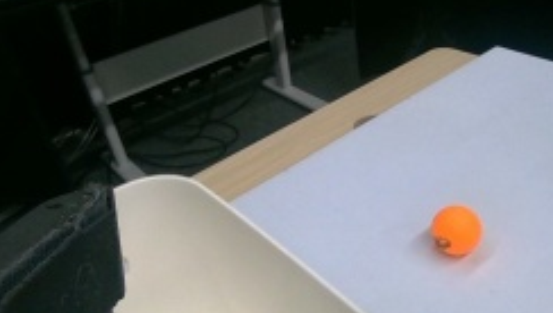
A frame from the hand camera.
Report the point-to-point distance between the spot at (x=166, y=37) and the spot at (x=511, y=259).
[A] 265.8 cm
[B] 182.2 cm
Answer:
B
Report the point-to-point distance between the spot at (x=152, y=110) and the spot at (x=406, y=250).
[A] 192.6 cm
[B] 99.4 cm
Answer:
A
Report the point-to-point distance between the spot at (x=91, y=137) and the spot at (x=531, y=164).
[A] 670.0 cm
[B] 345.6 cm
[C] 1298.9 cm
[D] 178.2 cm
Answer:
D
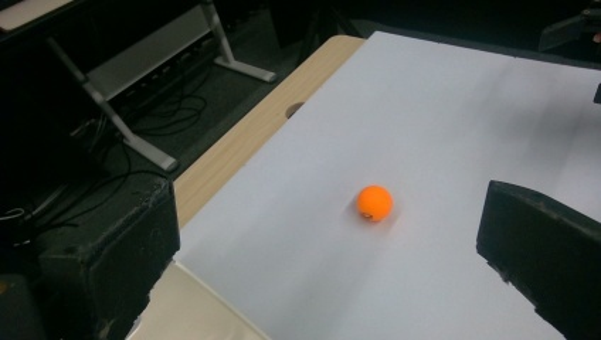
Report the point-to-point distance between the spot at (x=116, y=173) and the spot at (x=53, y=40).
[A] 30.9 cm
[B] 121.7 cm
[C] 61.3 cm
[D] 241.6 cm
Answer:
C
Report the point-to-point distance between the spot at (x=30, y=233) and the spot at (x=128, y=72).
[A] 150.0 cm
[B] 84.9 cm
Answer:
B
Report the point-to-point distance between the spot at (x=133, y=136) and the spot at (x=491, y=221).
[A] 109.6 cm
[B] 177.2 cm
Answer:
B
